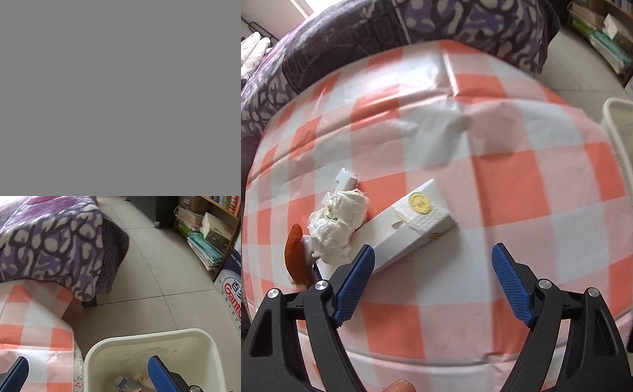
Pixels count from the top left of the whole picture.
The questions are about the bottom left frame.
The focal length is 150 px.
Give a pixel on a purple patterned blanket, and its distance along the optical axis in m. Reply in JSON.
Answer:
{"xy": [29, 238], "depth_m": 0.300}

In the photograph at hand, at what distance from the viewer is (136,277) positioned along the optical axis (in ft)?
2.240

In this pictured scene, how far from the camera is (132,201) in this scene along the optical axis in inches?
48.08

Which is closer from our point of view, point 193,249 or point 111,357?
point 111,357

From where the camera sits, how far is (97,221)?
1.131ft

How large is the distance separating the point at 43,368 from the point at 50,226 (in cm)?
29.9

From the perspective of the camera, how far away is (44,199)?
17.10 inches

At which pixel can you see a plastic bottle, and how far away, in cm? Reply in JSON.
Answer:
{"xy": [123, 382], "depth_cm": 36.9}

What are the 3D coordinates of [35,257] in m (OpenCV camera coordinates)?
(-0.193, -0.092, 0.316)

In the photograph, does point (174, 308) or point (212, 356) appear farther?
point (174, 308)

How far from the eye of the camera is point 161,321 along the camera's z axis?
0.546 meters

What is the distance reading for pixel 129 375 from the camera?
0.381 meters

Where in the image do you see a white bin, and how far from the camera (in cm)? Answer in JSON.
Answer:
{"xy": [211, 351], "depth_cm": 21.9}

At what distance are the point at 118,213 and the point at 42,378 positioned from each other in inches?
50.60

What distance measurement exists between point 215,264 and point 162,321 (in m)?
0.402

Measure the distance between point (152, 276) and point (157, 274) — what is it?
0.096 ft

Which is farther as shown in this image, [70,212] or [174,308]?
[174,308]

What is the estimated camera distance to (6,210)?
17.53 inches

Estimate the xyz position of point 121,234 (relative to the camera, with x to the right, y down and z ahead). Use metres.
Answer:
(0.009, -0.158, 0.394)

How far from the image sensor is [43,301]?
0.339 meters
